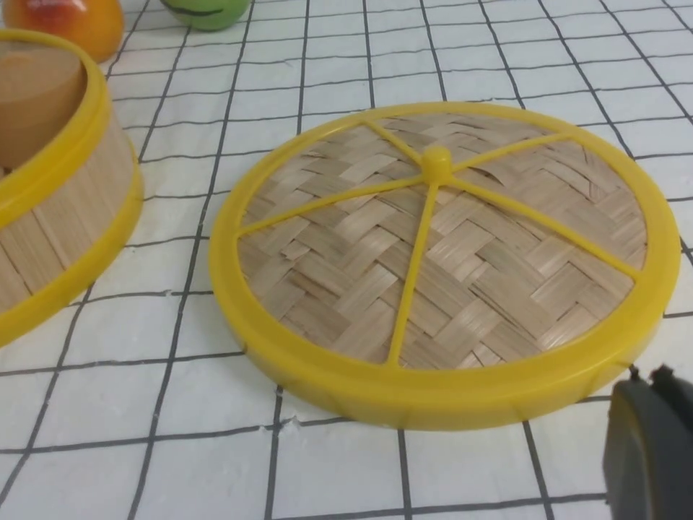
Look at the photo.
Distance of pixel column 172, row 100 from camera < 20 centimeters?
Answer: No.
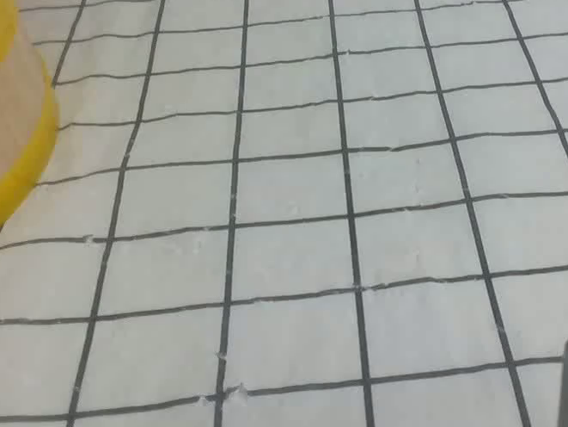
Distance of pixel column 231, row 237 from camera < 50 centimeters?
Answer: Yes.
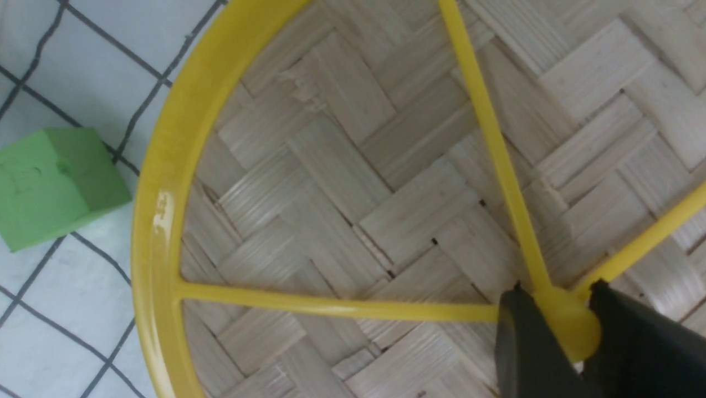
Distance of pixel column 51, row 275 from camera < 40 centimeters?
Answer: Yes.
